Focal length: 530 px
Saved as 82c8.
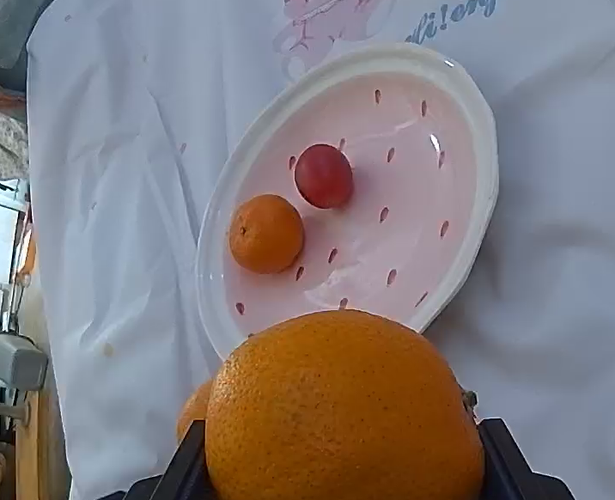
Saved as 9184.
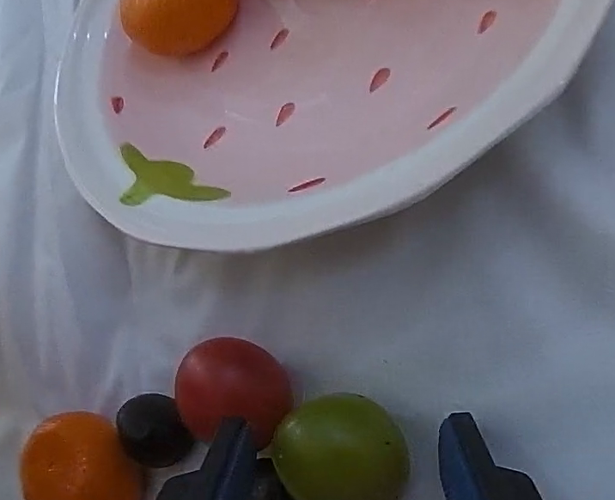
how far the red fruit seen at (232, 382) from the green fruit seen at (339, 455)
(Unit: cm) 3.5 cm.
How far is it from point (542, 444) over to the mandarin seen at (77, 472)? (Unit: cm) 13.2 cm.
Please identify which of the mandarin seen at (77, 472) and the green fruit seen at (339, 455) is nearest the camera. The green fruit.
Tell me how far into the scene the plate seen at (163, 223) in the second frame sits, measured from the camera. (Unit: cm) 14.0 cm.
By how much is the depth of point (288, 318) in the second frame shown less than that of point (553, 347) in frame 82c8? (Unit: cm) 3.9 cm.
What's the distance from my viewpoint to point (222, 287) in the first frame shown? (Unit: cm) 31.8 cm.
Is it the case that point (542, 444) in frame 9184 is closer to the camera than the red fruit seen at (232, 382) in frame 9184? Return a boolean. True
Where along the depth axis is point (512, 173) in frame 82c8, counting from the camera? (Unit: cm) 22.1 cm.
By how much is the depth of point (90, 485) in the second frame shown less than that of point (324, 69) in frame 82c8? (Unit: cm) 17.4 cm.
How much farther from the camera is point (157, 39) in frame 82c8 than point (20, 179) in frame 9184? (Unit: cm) 30.9 cm.
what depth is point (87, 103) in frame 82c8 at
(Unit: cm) 52.9 cm.
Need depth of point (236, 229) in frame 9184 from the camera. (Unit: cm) 12.6 cm.
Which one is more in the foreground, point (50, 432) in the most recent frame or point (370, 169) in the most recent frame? Point (370, 169) in the most recent frame.
